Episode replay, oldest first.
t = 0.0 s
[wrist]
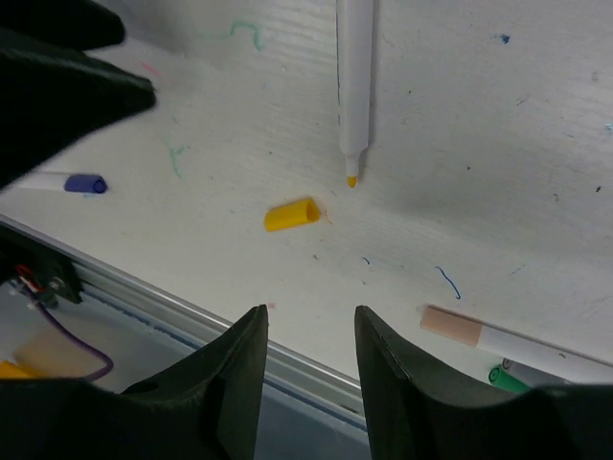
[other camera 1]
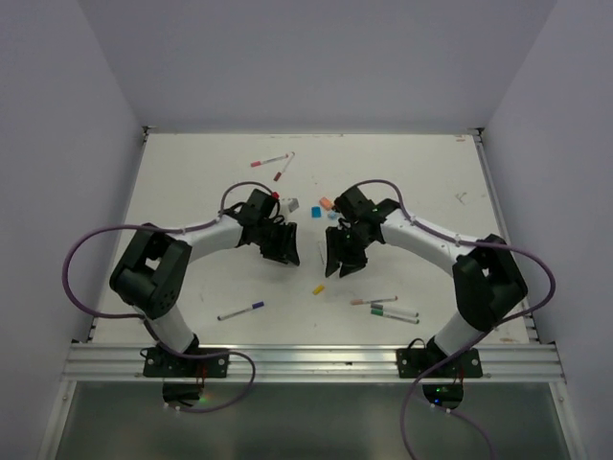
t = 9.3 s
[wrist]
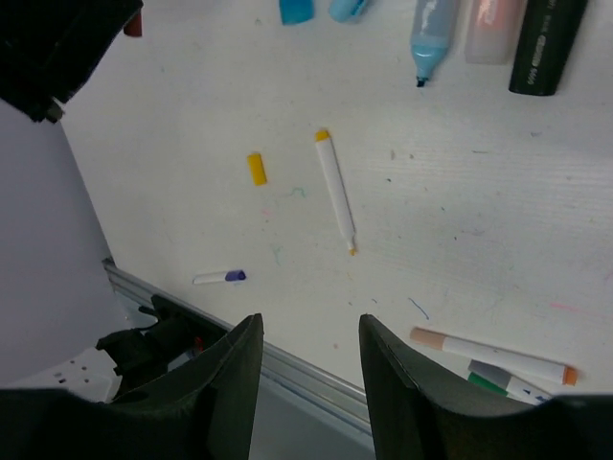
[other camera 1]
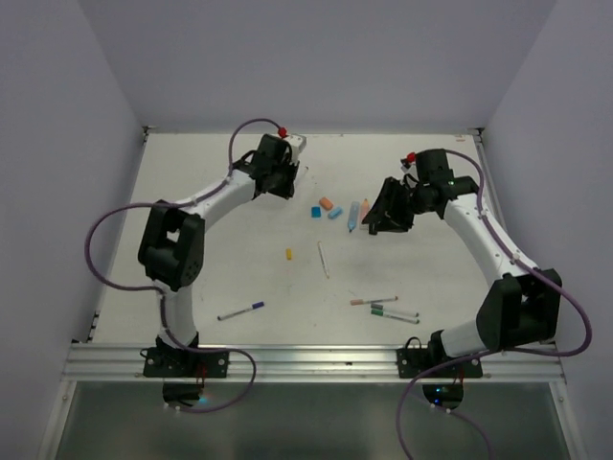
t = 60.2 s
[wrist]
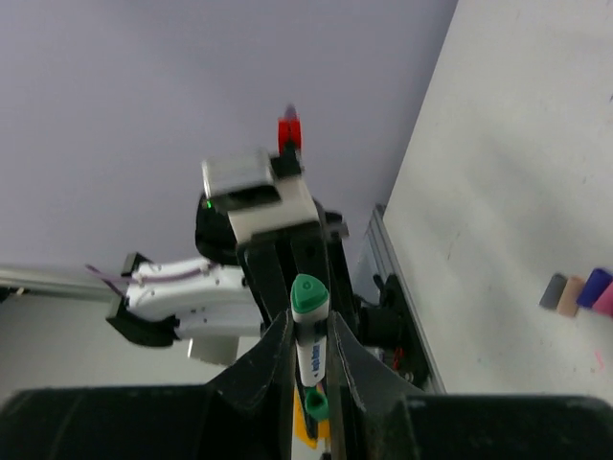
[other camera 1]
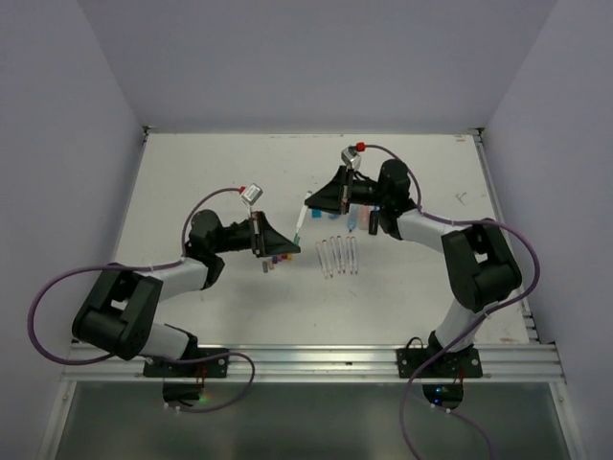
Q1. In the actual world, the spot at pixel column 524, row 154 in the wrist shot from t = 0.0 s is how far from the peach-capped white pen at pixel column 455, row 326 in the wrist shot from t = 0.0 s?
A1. 4.0 inches

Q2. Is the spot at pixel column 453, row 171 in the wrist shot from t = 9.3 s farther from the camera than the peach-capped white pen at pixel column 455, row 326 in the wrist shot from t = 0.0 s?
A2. yes

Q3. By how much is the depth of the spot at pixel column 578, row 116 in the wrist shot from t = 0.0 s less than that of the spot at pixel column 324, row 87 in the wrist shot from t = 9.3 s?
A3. 6.6 inches

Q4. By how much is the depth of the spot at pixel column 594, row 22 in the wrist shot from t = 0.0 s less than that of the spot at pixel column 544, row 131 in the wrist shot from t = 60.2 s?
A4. 9.3 inches

